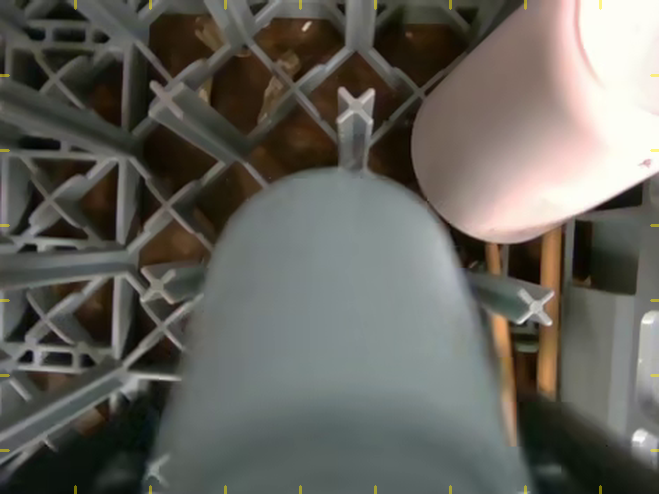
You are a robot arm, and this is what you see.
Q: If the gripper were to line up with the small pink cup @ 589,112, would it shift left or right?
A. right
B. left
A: A.
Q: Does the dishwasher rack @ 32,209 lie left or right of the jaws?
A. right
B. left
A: B.
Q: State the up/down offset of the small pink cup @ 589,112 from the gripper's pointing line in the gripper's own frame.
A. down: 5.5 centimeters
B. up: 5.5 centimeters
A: B.
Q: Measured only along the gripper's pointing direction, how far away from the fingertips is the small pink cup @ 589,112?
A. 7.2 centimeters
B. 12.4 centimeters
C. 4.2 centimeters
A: C.
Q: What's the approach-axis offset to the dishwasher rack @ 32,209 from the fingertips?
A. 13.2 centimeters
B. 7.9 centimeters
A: A.
